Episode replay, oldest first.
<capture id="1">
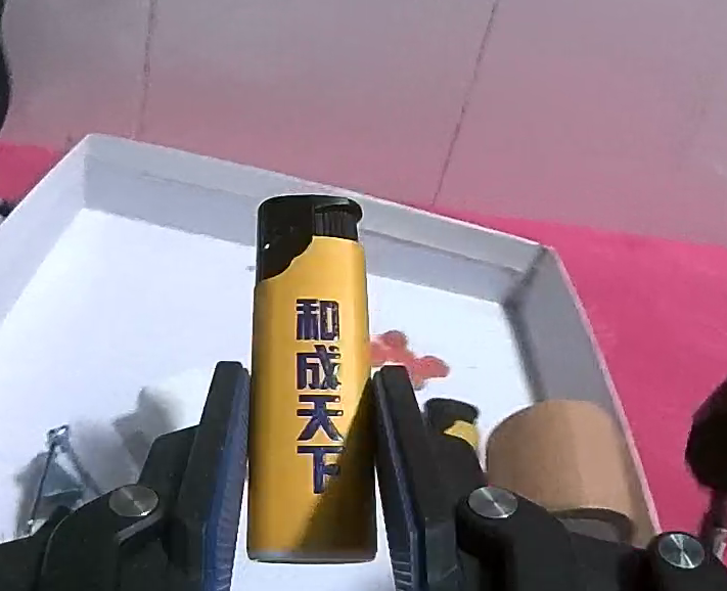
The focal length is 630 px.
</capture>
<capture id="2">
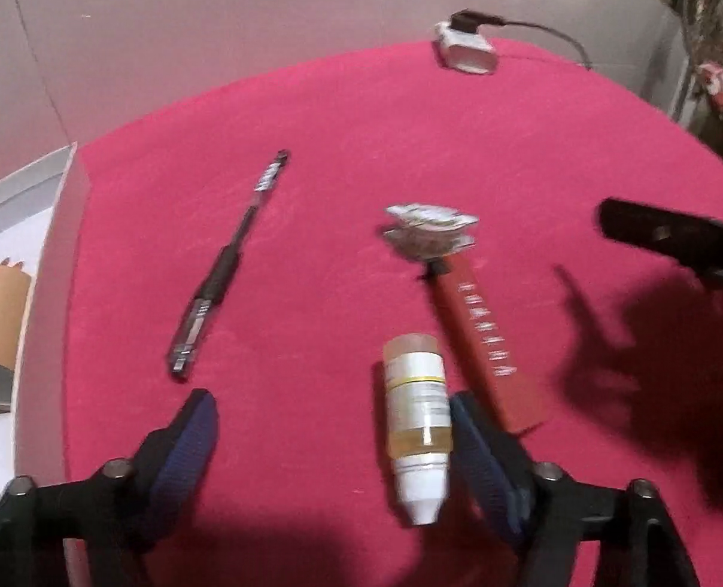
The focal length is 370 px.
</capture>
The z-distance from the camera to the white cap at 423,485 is 9.3 cm.
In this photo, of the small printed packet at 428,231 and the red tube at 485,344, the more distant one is the small printed packet.
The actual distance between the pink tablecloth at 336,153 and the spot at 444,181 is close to 7.1 cm.
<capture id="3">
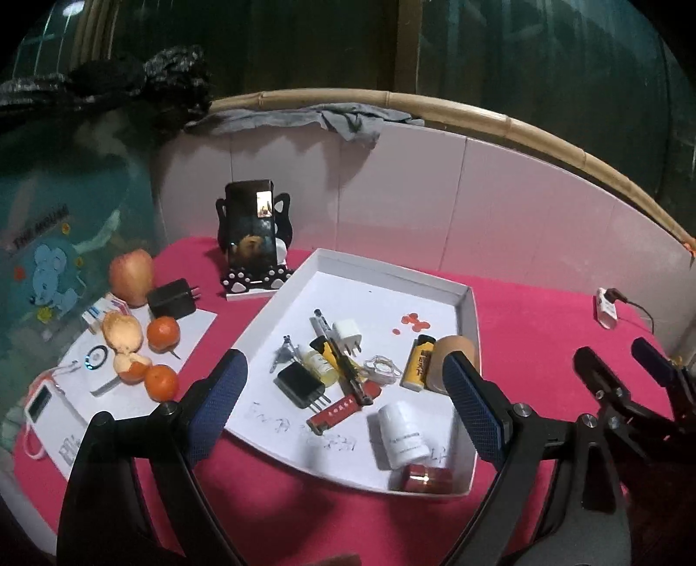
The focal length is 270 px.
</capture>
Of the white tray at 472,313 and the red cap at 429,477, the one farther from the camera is the white tray.
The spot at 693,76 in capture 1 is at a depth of 39.5 cm.
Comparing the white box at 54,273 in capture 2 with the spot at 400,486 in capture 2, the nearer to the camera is the spot at 400,486 in capture 2.
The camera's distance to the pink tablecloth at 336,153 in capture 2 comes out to 22.1 cm.
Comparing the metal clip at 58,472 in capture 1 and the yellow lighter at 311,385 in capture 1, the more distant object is the metal clip.
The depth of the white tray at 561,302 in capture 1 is 30.2 cm.
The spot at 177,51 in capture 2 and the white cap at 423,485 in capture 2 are 37.6 cm apart.
